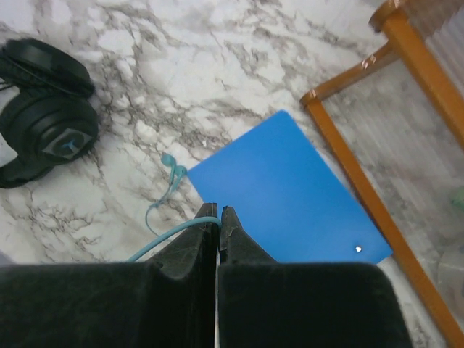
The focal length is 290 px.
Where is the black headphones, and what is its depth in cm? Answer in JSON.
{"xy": [48, 122], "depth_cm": 30.4}
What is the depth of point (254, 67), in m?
0.403
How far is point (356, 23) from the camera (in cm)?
40.7
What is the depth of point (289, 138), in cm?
38.0
